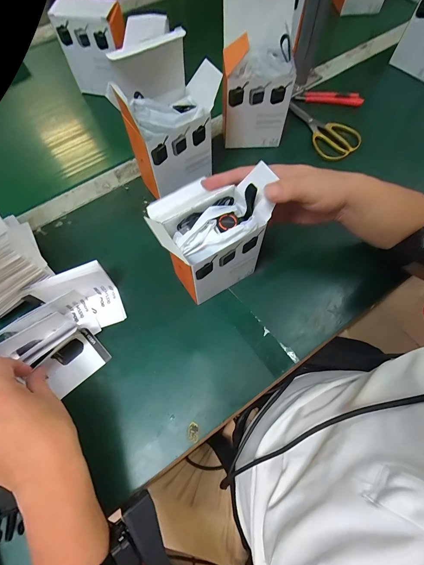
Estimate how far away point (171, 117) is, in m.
0.34
